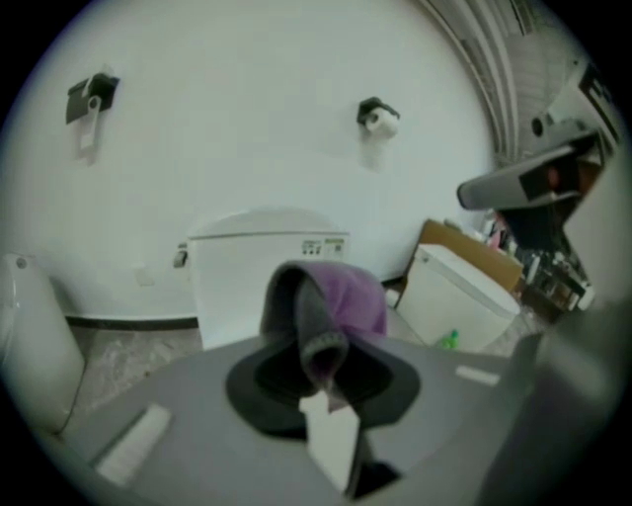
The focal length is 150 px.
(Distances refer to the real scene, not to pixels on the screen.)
Q1. Estimate the distance that separates point (378, 278) and point (312, 173). Tell me briefly.
A1. Best guess: 913 millimeters.

Q2. Point (378, 278) further away than point (342, 144)? True or false?
A2. True.

Q3. please estimate depth for point (360, 254)
Answer in a sentence.
A3. It's roughly 881 millimeters from the lens.

Q4. Work out how far point (321, 284) is from the camera's viewpoint. Tell me briefly.
A4. Estimated at 98 millimeters.

Q5. What is the distance between the camera and point (237, 209)? Answer in a sentence.
A5. It's roughly 483 millimeters from the lens.

Q6. Depth-wise, which is further back, point (312, 173) or point (382, 196)? Answer in a sentence.
A6. Point (382, 196) is further.

